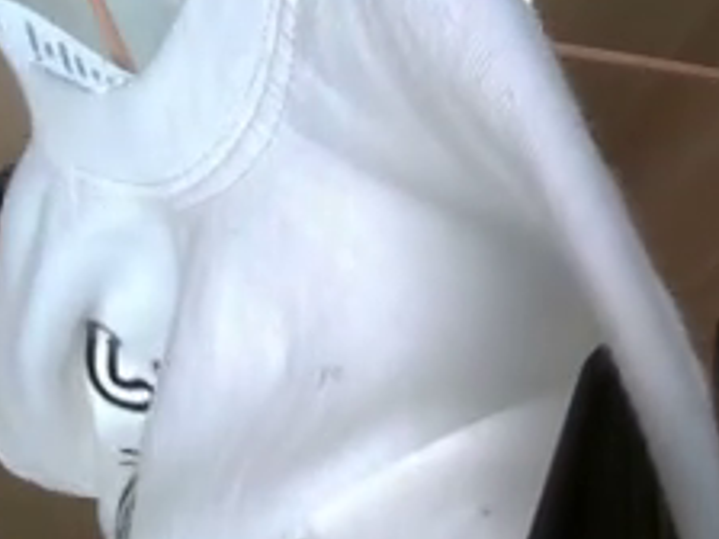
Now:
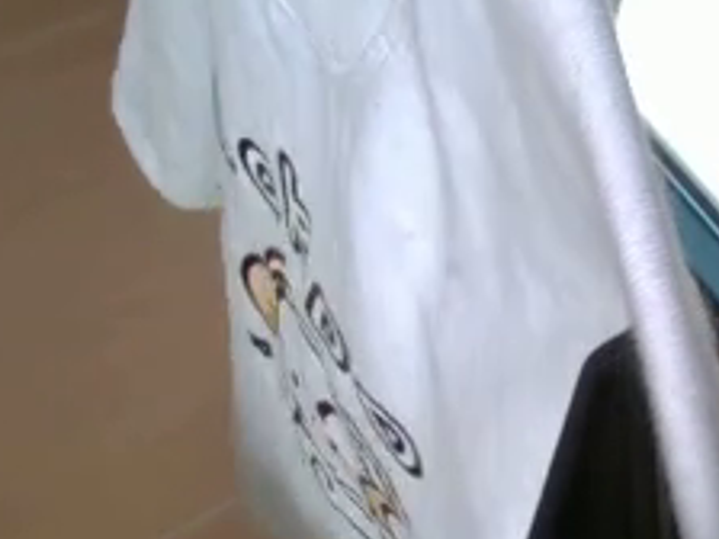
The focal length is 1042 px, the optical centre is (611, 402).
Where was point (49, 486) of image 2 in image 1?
out of view
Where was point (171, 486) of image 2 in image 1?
out of view
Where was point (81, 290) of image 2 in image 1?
out of view
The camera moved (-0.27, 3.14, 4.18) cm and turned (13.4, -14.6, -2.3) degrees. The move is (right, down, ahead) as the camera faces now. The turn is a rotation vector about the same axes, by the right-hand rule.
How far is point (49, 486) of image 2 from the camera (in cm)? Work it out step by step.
In image 1: out of view, so can't triangulate
Depth by eye ≈ 123.2 cm
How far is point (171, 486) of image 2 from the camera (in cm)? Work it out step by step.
In image 1: out of view, so can't triangulate
Depth by eye ≈ 126.1 cm
